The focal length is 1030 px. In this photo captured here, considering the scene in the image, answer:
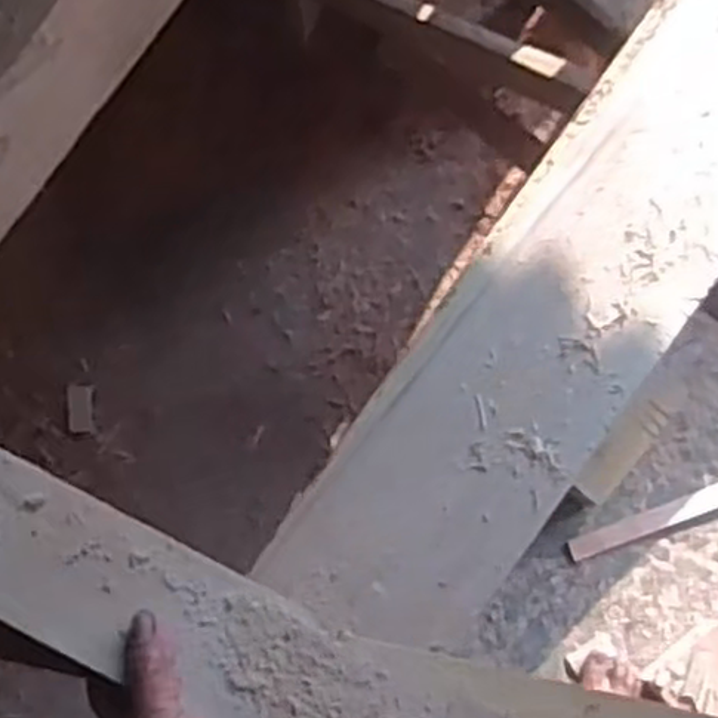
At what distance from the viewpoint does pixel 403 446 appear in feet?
2.220

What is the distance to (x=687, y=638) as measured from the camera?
1306mm

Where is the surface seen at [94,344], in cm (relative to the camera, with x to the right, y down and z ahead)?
(-34.9, -1.3, 136.9)

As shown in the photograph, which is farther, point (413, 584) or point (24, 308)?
point (24, 308)

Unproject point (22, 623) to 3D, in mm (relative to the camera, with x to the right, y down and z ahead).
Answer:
(-178, 141, 526)

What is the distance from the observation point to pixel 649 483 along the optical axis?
4.412 feet

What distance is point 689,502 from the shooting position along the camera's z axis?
1350 millimetres

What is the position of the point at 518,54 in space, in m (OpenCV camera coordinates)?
(0.149, -0.277, 1.023)

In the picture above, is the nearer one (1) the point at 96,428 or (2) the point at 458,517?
(2) the point at 458,517

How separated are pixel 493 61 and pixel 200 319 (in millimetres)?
537

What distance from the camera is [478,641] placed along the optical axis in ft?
4.309

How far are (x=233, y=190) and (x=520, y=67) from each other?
50.5 cm

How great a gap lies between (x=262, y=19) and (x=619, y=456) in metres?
0.721

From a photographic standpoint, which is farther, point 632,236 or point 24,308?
point 24,308

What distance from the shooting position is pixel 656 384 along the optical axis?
1355 mm

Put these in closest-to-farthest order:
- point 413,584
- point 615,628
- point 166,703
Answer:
1. point 166,703
2. point 413,584
3. point 615,628

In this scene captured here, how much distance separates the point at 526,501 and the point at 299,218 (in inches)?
31.91

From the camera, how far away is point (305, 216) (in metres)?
1.409

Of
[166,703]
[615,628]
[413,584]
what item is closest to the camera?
[166,703]

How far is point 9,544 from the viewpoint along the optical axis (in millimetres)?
541

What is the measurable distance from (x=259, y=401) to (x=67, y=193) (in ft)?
1.238

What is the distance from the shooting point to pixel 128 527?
1.802ft

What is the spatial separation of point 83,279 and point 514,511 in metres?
0.885
